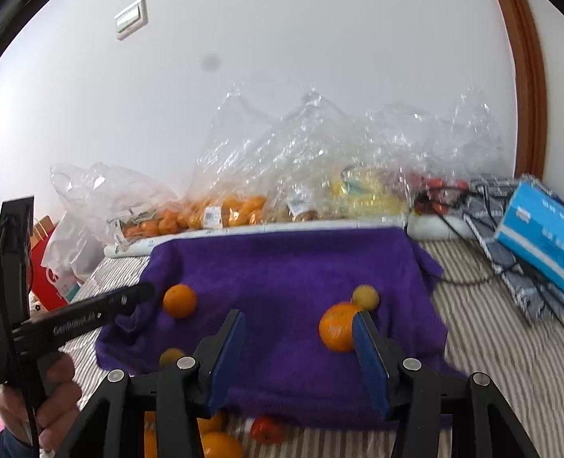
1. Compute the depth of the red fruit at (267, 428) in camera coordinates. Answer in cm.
12.8
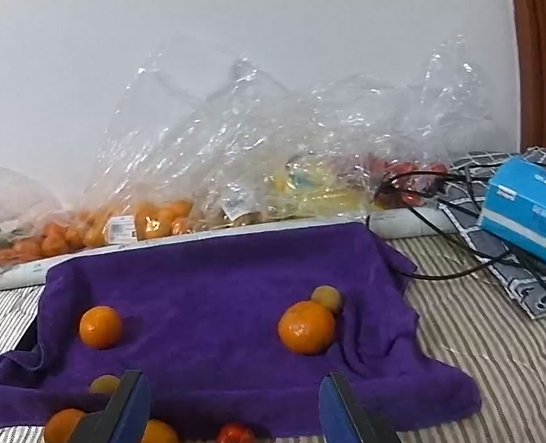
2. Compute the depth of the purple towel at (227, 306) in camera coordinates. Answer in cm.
35.6
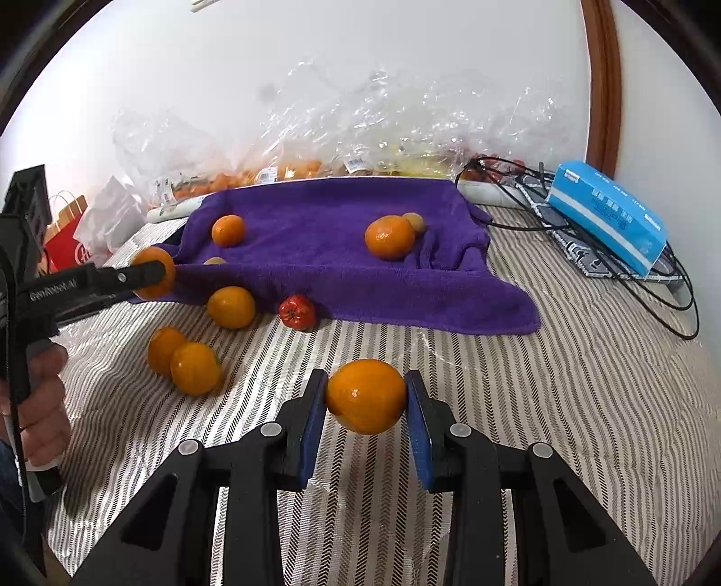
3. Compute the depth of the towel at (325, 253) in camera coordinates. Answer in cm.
25.6
